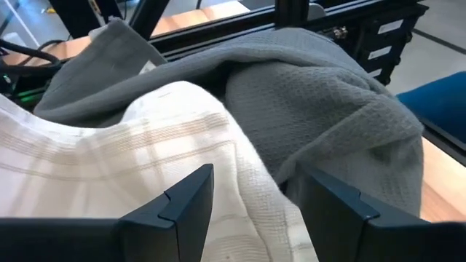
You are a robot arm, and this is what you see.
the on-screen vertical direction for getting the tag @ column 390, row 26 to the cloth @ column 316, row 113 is down
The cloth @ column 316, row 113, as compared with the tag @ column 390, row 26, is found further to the left in the image.
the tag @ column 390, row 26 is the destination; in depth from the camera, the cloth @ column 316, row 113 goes farther
